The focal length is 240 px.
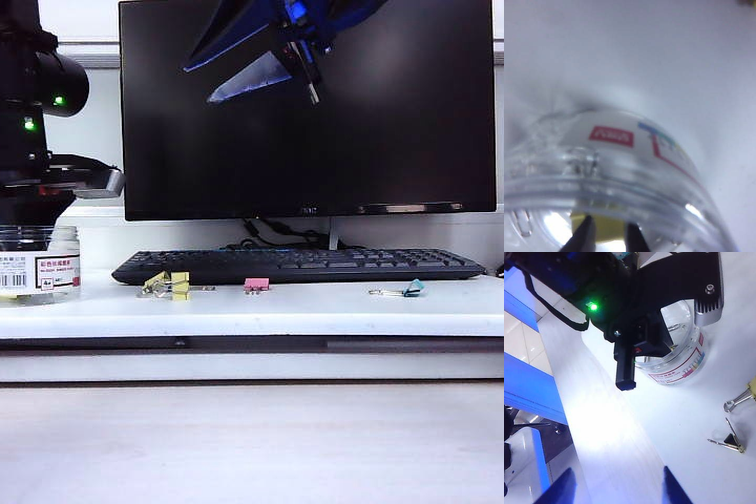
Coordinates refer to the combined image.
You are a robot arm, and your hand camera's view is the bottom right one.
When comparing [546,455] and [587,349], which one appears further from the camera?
[546,455]

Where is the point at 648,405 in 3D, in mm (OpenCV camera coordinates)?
(26, 38, 326)

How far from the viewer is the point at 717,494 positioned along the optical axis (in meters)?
0.240

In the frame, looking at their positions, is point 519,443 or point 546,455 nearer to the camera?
point 519,443

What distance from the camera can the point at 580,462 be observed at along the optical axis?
1.381 ft

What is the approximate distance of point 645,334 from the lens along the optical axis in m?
0.205

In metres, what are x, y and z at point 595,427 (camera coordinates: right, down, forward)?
(-0.062, 0.088, 0.433)

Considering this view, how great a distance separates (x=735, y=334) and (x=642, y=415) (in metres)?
0.160

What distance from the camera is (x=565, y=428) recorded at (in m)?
1.465

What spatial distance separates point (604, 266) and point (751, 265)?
0.250 metres

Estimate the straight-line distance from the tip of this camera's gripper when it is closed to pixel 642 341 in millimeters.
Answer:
131

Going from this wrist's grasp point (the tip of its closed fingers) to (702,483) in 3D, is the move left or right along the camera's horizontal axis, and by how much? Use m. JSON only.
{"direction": "right", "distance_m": 0.081}

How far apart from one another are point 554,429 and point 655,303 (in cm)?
143.6

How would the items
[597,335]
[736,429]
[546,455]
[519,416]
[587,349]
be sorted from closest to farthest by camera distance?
[736,429] → [597,335] → [587,349] → [546,455] → [519,416]

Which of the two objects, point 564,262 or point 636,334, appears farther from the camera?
point 636,334

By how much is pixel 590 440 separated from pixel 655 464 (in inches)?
5.31

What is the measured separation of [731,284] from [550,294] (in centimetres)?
48.2

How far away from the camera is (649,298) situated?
0.614 ft

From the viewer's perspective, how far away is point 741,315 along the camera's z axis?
0.301 meters

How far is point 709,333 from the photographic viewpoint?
0.317 m

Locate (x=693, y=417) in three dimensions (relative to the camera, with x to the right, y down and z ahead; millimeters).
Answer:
(77, 47, 285)

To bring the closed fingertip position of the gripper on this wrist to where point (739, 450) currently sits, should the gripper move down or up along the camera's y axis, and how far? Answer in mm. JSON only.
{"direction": "down", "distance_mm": 36}

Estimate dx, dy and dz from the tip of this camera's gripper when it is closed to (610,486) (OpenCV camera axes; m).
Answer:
(-0.025, 0.130, 0.276)

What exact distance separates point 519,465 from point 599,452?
0.182 m

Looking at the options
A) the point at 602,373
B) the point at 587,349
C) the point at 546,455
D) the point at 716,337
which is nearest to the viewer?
the point at 716,337

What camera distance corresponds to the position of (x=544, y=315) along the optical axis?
0.685 metres

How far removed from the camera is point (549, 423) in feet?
5.007
